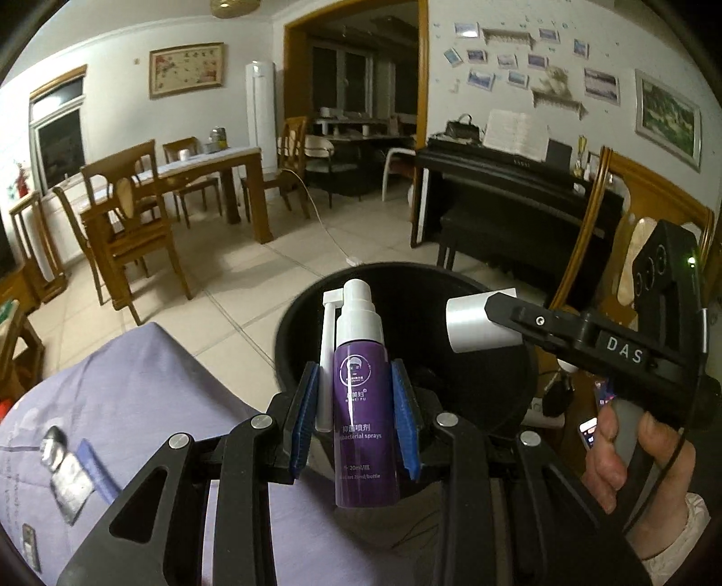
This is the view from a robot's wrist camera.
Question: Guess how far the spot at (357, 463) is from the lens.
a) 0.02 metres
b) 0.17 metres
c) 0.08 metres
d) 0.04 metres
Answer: c

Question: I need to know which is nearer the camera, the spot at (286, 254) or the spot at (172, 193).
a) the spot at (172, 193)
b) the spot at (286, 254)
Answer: b

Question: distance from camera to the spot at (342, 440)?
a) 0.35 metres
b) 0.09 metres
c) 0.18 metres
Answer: b

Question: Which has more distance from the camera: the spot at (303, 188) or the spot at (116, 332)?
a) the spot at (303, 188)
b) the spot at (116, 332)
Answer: a

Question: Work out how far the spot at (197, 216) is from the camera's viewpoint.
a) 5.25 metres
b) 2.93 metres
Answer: b

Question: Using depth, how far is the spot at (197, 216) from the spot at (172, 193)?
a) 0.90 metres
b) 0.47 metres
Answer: b

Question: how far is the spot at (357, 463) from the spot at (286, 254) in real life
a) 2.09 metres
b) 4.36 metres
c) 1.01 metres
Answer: a

